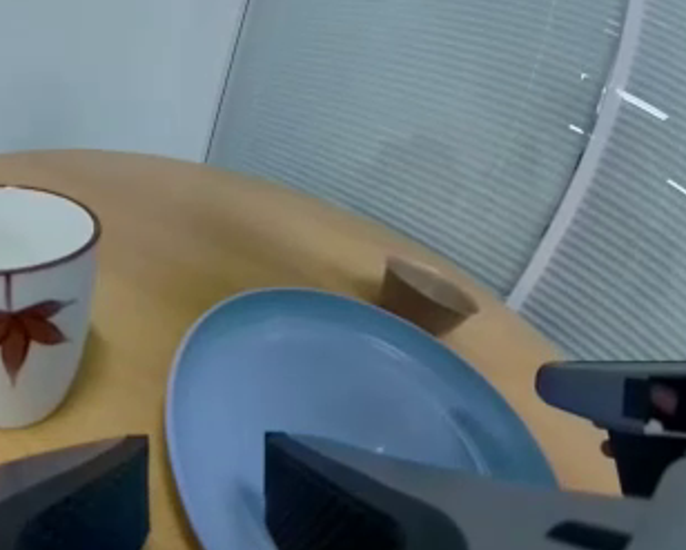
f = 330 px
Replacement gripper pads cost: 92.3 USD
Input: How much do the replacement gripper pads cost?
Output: 92.3 USD
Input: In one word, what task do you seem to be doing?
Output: Grasping
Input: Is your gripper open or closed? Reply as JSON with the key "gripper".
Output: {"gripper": "open"}
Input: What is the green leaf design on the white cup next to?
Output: The leaf design is red, not green; a plate is nearby.
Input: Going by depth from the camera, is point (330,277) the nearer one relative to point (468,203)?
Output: yes
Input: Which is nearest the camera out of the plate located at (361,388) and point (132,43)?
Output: The plate located at (361,388), it seems.
